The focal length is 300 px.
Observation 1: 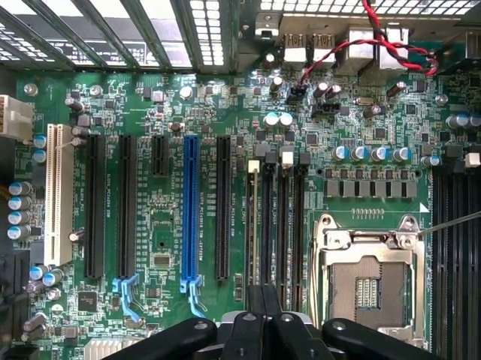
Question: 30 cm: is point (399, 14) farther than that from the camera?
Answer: No

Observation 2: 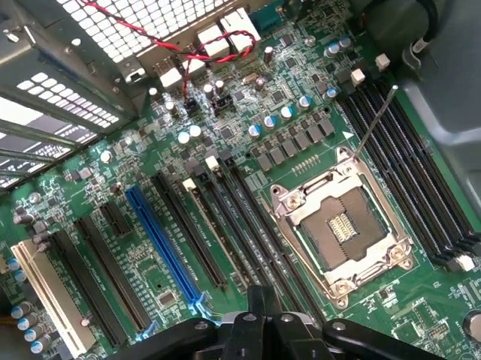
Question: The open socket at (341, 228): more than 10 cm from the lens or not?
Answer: Yes

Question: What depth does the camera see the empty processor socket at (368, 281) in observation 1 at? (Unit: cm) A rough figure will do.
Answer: Close to 19 cm.

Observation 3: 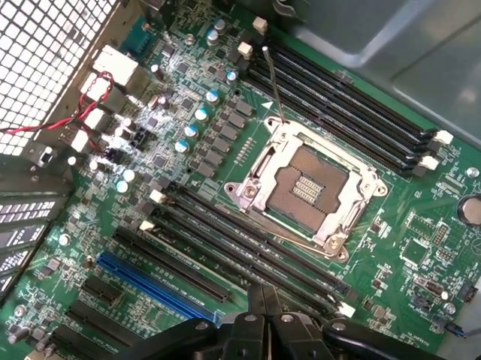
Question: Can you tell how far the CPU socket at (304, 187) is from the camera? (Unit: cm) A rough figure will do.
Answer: 22 cm or so.

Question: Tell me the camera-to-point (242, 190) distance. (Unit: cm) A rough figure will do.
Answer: The depth is 21 cm.

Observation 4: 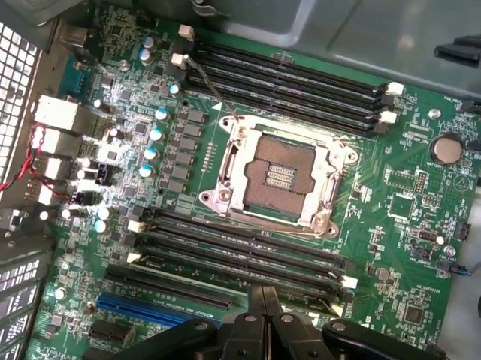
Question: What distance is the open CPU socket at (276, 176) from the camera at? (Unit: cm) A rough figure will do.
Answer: About 22 cm.

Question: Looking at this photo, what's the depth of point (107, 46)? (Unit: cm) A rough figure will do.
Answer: Estimated at 22 cm.

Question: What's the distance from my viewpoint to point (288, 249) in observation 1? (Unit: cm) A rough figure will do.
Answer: I'd say 19 cm.

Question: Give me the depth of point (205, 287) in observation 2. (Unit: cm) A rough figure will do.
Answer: Maybe 21 cm.

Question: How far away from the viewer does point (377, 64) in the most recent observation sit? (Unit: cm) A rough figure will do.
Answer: It's 21 cm away.

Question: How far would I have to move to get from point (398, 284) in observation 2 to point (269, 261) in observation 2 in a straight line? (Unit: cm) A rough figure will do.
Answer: My estimate is 10 cm.

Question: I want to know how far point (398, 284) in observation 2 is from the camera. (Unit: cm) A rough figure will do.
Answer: About 22 cm from the camera.

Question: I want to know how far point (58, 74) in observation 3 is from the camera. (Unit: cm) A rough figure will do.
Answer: I'd estimate 17 cm.

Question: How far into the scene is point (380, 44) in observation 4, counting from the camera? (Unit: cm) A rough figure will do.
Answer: Depth: 18 cm.

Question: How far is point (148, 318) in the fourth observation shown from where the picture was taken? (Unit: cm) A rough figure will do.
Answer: The depth is 20 cm.

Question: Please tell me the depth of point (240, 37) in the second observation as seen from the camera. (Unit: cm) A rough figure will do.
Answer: Estimated at 19 cm.

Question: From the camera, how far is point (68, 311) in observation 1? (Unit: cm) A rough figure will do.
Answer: 19 cm, roughly.

